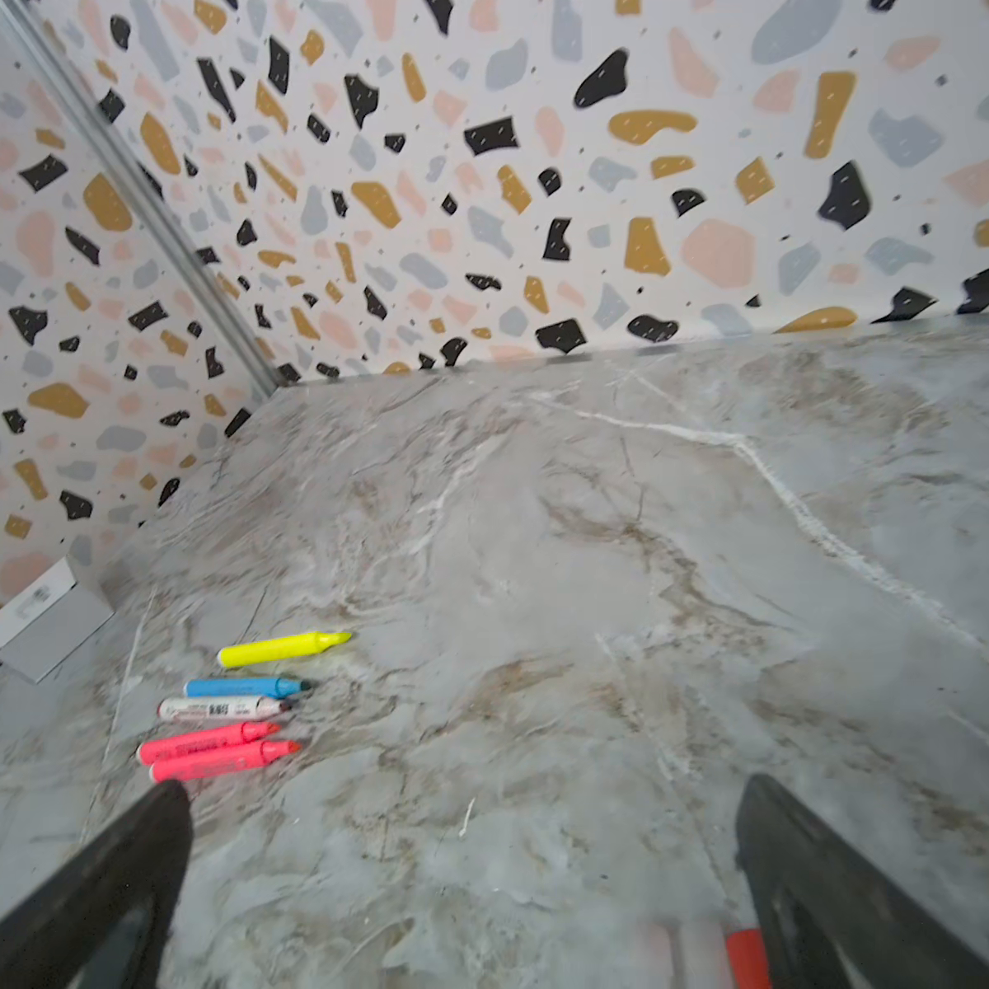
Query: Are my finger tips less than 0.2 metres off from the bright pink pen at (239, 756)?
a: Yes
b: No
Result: b
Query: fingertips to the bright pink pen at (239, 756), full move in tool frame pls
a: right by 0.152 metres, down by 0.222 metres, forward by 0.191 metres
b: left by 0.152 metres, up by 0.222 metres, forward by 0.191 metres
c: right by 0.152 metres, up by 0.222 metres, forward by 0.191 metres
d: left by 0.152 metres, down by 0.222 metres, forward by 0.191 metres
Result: d
